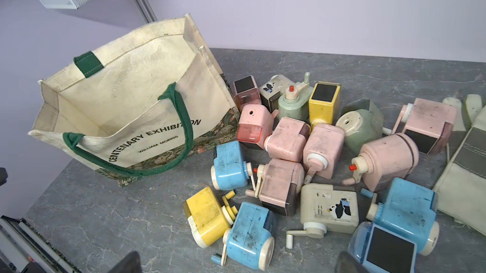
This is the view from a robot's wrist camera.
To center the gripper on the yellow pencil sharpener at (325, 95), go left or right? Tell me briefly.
Right.
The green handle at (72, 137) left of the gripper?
Yes
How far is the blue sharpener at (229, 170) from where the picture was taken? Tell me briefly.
I'd say 41.5 centimetres.
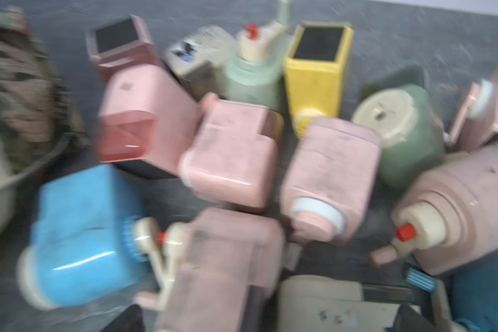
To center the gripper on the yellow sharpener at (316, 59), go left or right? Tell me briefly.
Right.
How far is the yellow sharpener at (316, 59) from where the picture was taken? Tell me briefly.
I'd say 20.0 centimetres.
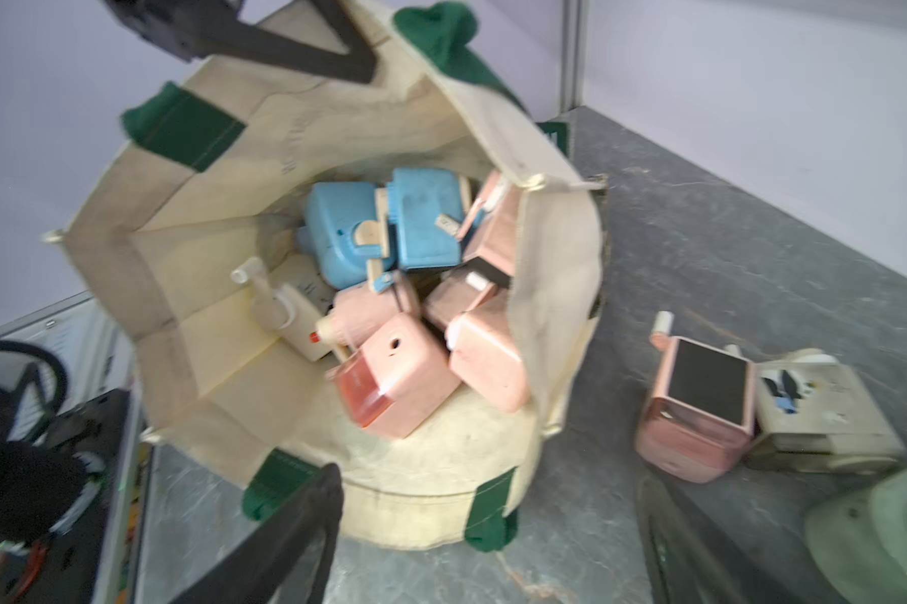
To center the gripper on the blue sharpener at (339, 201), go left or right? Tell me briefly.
Left.
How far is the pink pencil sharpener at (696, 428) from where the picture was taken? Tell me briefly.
I'd say 20.9 centimetres.
